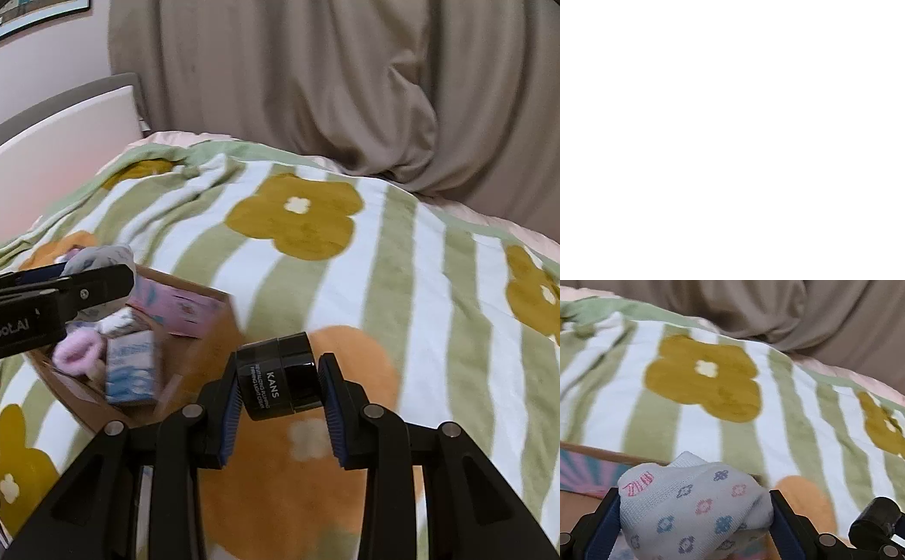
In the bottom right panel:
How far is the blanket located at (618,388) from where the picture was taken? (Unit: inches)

14.4 inches

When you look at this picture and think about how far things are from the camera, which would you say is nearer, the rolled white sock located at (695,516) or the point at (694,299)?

the rolled white sock located at (695,516)

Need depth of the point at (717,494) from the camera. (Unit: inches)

3.9 inches

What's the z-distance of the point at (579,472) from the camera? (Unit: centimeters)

21.5 centimeters

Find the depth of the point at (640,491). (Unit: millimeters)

100 millimeters

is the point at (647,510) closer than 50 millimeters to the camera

no

